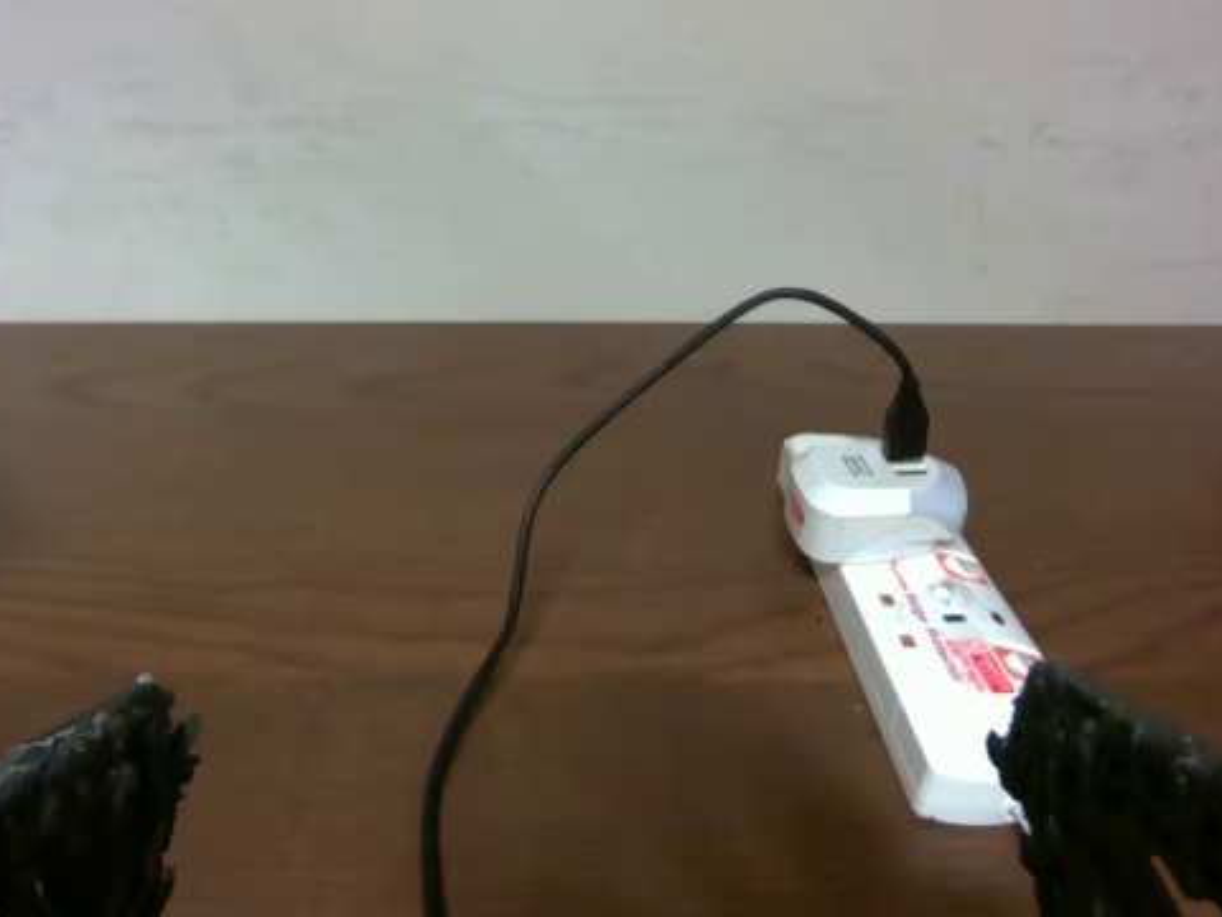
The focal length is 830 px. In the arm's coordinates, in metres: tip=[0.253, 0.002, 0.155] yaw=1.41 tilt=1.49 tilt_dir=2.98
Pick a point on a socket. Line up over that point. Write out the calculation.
Socket: pixel (925, 666)
Where the gripper would land: below the image
Gap right in the image ≈ 0.122 m
Gap up in the image ≈ 0.152 m
Image right, in the arm's axes = (cos(yaw), sin(yaw)) = (cos(1.41), sin(1.41)) = (0.160, 0.987)
Image up, in the arm's axes = (-sin(yaw), cos(yaw)) = (-0.987, 0.160)
Move = gap right * image right + gap up * image up = 0.122 * (0.160, 0.987) + 0.152 * (-0.987, 0.160) = (-0.131, 0.145) m
Target = tip + move = (0.253, 0.002) + (-0.131, 0.145) = (0.122, 0.147) m
Distance to move = sqrt((-0.131)^2 + 0.145^2) = 0.195 m
Lined up before the move (within 0.02 m)? 0.195 >= 0.02, so no
